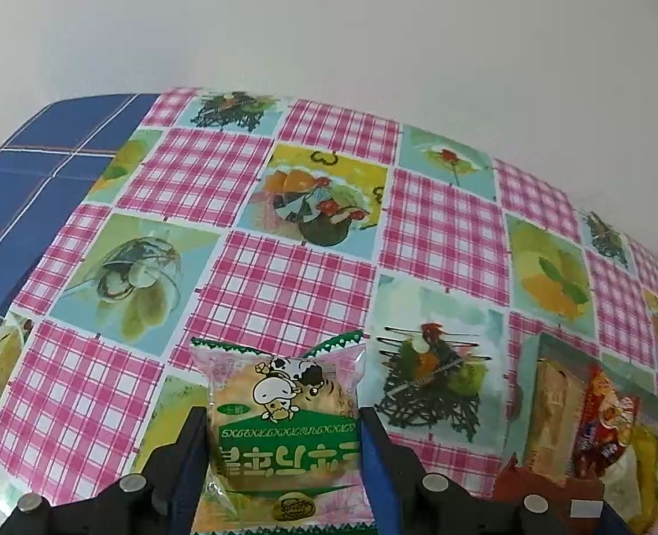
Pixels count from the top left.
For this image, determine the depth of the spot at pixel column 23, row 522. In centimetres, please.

4.0

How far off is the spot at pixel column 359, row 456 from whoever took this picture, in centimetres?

10.1

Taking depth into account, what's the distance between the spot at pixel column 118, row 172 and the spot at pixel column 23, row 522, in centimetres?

35.5

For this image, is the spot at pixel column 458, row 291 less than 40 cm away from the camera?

Yes

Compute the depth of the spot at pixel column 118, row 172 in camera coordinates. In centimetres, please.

31.9

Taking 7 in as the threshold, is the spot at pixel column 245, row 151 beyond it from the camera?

Yes

